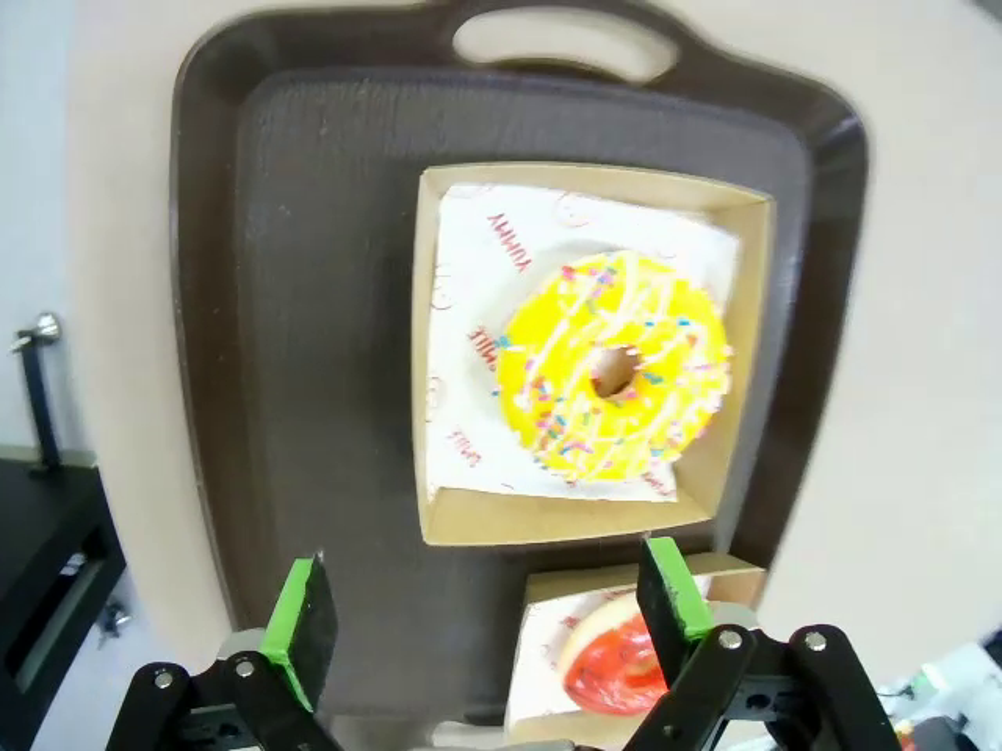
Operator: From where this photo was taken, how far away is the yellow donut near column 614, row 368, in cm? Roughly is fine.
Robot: about 22cm
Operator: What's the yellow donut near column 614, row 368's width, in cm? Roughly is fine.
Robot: about 9cm
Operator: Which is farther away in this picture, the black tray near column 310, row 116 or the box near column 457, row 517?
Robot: the box
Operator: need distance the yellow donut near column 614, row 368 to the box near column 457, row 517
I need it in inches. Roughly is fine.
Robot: about 4in
